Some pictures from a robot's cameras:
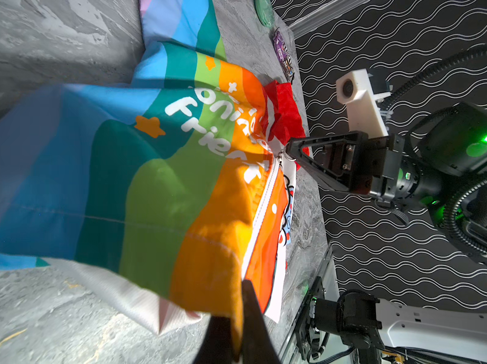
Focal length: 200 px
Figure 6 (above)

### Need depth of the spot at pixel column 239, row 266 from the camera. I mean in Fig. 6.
8 cm

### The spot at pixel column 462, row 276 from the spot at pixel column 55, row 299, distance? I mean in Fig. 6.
86 cm

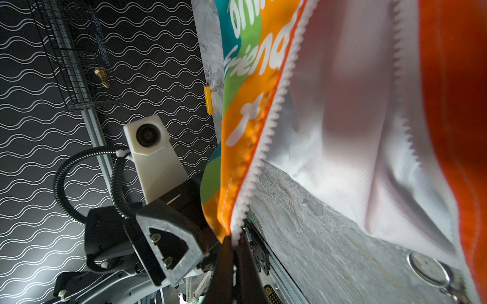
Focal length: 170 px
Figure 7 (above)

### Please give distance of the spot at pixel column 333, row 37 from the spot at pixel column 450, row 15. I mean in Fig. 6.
28 cm

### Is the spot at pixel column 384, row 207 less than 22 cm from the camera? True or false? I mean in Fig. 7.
True

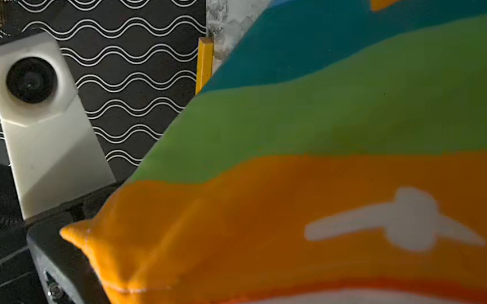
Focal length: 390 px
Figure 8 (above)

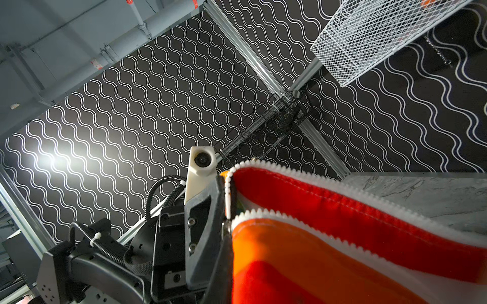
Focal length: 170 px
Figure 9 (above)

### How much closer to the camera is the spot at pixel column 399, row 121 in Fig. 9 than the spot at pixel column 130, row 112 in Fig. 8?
18 cm

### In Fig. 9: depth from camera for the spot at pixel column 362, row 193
11 cm

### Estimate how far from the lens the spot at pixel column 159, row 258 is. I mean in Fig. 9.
15 cm

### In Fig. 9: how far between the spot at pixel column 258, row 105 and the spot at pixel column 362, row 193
69 cm

